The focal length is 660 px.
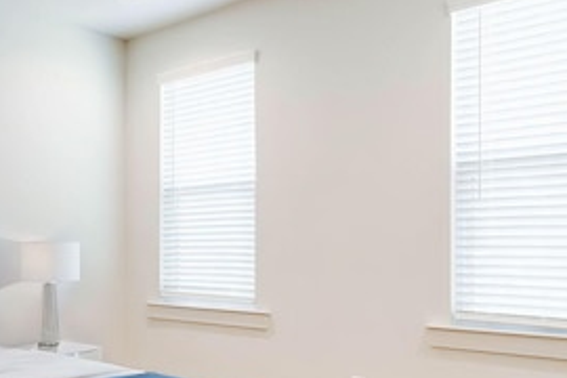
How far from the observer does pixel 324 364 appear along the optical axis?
386 cm

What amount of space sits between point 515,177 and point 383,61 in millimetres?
913

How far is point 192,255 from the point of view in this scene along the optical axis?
4502mm

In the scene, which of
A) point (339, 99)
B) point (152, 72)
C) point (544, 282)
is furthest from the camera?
point (152, 72)

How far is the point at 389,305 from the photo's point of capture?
12.1 feet

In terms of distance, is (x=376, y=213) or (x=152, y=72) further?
(x=152, y=72)

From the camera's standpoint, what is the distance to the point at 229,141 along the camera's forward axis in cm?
438

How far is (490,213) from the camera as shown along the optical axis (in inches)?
137

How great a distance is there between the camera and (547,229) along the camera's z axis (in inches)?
132

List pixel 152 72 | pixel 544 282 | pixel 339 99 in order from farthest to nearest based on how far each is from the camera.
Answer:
pixel 152 72 → pixel 339 99 → pixel 544 282

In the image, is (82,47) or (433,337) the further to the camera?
(82,47)

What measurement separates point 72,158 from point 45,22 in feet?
2.95

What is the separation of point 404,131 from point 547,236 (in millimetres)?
851

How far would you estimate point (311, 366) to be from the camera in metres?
3.90

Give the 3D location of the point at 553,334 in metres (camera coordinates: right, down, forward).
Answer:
(1.17, 0.67, 3.26)

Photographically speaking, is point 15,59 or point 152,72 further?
point 152,72

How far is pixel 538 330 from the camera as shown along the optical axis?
335cm

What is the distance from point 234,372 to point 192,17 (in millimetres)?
2369

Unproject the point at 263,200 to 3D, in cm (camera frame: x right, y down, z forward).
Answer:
(-14, 8, 417)

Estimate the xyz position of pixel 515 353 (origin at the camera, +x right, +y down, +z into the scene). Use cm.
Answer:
(105, 78, 333)

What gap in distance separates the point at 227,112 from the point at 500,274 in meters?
1.91

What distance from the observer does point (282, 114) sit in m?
4.15

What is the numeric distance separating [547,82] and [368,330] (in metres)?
1.45
